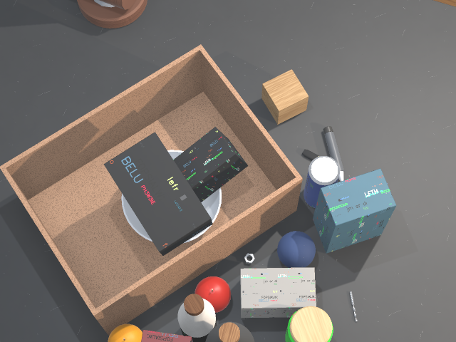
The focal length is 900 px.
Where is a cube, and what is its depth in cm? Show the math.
Pixel: (284, 96)
Edge pixels: (275, 78), (294, 115)
Size in the image = √((294 − 275)² + (115 − 78)²) = 42 px
Real size ≈ 8.0 cm
Depth = focal length × real size ÷ size in the image = 900 × 8.0 ÷ 42 = 171.4 cm
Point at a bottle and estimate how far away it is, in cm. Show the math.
Pixel: (197, 318)
Edge pixels: (180, 308), (212, 329)
Size in the image = √((212 − 180)² + (329 − 308)²) = 38 px
Real size ≈ 6.1 cm
Depth = focal length × real size ÷ size in the image = 900 × 6.1 ÷ 38 = 144.5 cm
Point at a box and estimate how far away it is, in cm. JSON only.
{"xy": [353, 210], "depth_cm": 145.8}
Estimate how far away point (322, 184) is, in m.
1.515
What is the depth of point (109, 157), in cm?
167.4
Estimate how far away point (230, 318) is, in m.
1.570
